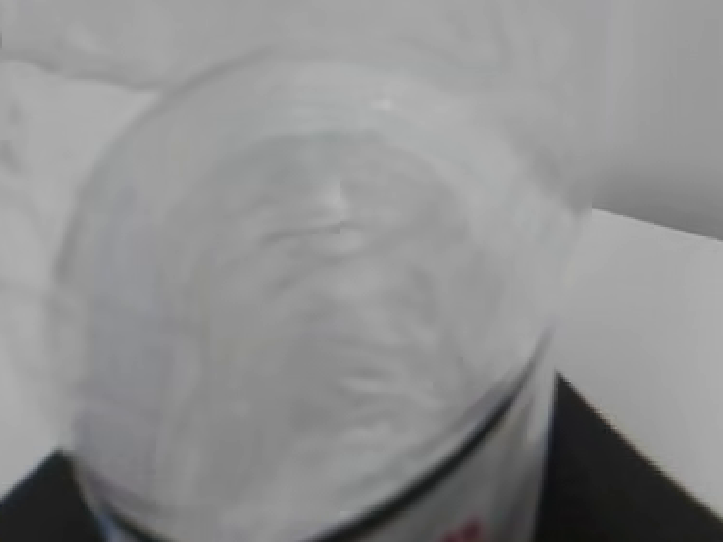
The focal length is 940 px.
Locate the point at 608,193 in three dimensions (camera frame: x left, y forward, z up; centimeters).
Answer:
(-9.5, 36.4, 3.0)

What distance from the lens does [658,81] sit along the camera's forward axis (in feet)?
1.08

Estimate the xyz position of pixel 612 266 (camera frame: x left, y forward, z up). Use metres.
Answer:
(-0.078, 0.296, 0.002)

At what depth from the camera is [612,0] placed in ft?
1.03

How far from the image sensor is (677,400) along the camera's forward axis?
25.5 centimetres

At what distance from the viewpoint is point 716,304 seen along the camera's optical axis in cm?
28.0

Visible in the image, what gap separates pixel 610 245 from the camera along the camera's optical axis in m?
0.30

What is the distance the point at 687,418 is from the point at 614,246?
0.228 ft

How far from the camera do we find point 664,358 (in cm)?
26.7

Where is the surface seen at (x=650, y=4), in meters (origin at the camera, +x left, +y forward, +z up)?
(-0.096, 0.312, 0.089)

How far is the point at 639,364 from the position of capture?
266mm

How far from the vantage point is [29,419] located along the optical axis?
0.27m

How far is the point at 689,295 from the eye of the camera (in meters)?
0.28
